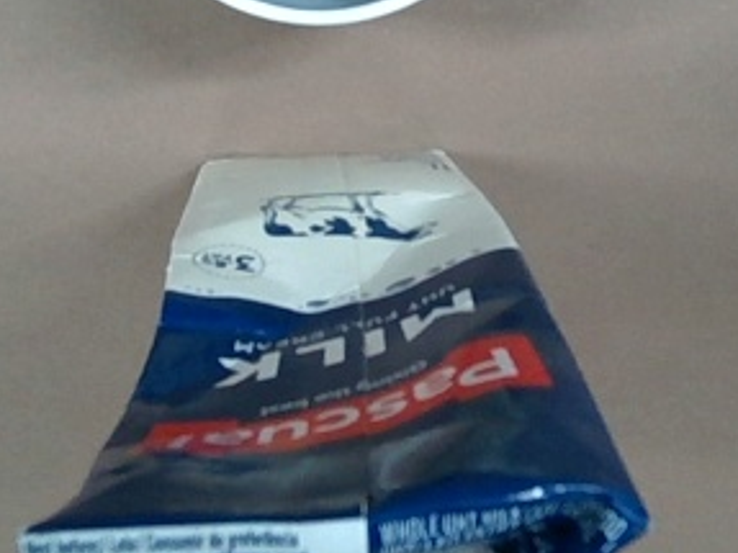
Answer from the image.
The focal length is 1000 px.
Determine whether pixel x=587, y=471 is located at a distance greater than 0.08 m from the camera.
Answer:
yes
Need the closer of pixel x=662, y=451 and pixel x=73, y=531 to the camera.
Answer:
pixel x=73, y=531
Between pixel x=65, y=525 and pixel x=662, y=451, what's the distance (metres)? Roughly is fine.
Answer:
0.25 m
how far is pixel x=73, y=531 from pixel x=680, y=528 in real life
Report lengths in metres. Roughly is fine.
Answer:
0.26 m
the depth at pixel x=150, y=194 (metres)? Roughly is fine.
Answer:
0.29 m
closest to cam between pixel x=680, y=528 and pixel x=65, y=525?
Answer:
pixel x=65, y=525
